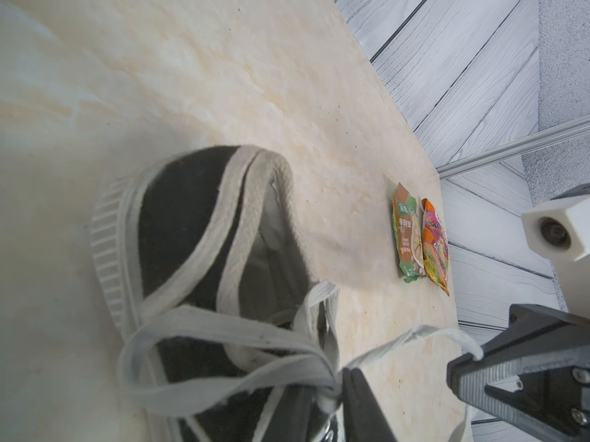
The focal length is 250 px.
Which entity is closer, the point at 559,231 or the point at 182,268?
the point at 182,268

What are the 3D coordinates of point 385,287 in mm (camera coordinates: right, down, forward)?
(124, 85, 320)

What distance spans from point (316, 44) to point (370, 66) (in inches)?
7.17

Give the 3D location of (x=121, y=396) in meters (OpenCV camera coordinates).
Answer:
(-0.076, 0.073, 0.115)

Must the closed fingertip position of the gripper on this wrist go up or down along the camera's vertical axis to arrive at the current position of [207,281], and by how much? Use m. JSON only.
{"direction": "up", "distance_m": 0.035}

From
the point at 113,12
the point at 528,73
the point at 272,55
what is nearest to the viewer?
the point at 113,12

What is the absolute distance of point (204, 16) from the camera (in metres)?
0.194

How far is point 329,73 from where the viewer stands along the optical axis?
322 mm

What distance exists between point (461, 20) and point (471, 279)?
1.809 feet

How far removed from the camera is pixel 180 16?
179 mm

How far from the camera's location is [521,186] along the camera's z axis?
60.0 centimetres

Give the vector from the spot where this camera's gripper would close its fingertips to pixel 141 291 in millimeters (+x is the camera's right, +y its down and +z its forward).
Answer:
(-64, -32, 1)

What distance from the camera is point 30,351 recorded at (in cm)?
10.1

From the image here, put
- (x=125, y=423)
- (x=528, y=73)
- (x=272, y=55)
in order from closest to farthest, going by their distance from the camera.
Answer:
(x=125, y=423) → (x=272, y=55) → (x=528, y=73)

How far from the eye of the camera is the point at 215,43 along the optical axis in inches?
7.74

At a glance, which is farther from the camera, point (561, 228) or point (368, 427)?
point (561, 228)

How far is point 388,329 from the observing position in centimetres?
30.2

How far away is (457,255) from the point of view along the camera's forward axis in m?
0.656

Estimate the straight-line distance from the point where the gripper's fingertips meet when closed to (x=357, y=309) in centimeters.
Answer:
18.5

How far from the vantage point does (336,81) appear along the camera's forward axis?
33.3 centimetres

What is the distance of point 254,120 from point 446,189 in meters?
0.711

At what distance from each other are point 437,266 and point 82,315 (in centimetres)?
48.6

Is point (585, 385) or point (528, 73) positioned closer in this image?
point (585, 385)

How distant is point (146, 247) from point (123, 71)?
0.105 metres

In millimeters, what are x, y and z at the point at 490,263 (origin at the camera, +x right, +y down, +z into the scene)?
(523, 107, 604)

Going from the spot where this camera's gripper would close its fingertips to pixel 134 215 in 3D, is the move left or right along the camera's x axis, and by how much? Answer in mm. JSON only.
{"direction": "left", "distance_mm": 68}

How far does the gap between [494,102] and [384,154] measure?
353mm
